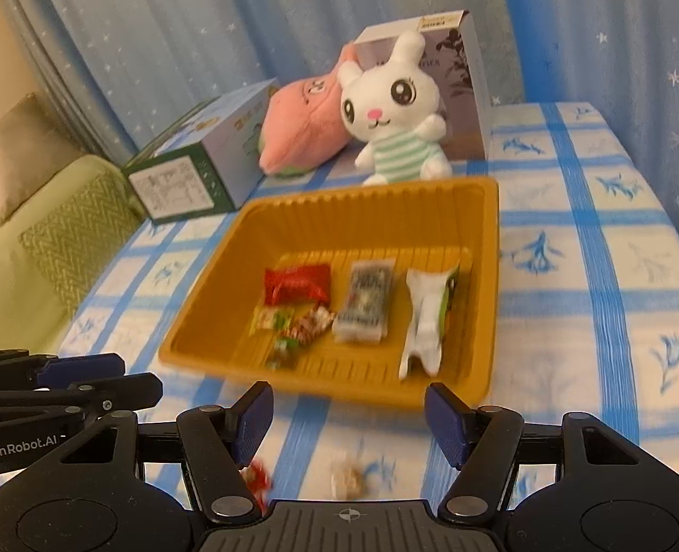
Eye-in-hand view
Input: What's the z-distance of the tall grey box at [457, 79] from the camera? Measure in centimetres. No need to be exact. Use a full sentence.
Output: Looking through the camera, the tall grey box at [457, 79] is about 42 cm away.
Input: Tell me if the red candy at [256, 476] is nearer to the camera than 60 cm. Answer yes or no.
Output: yes
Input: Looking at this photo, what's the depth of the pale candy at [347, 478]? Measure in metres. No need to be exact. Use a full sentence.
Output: Relative to the camera, the pale candy at [347, 478] sits at a depth of 0.25 m.
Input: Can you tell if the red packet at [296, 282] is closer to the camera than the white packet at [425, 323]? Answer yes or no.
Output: no
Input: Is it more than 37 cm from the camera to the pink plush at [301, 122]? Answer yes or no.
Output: yes
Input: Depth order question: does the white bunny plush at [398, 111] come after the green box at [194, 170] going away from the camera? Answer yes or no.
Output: no
